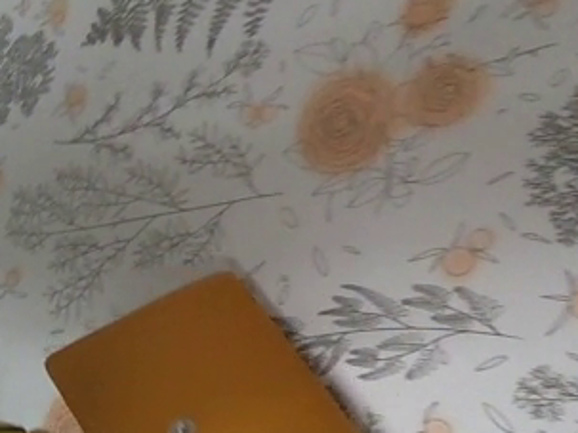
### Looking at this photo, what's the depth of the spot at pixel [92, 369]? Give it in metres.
0.263 m

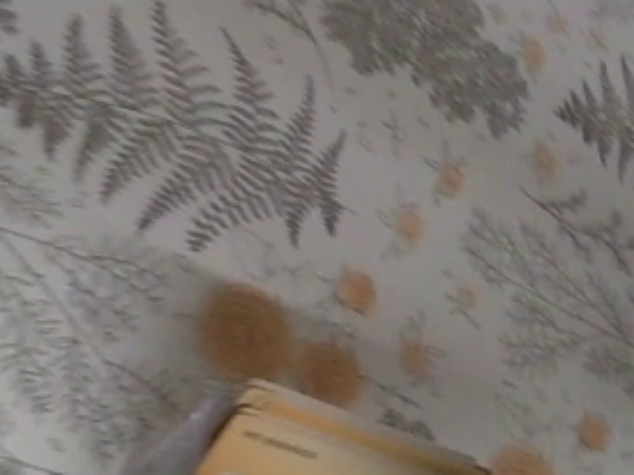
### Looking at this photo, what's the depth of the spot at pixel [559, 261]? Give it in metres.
0.445 m

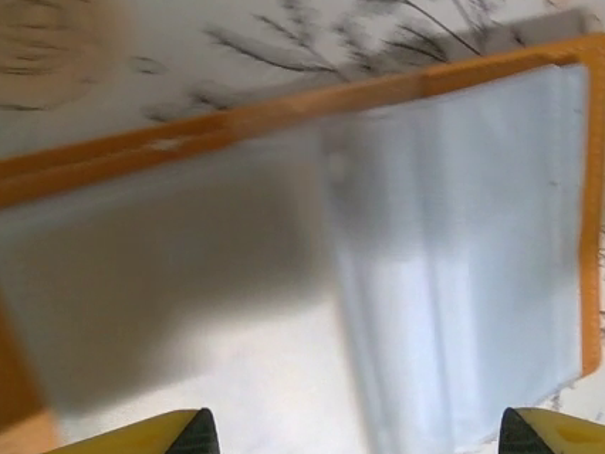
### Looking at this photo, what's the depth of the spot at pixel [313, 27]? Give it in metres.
0.113 m

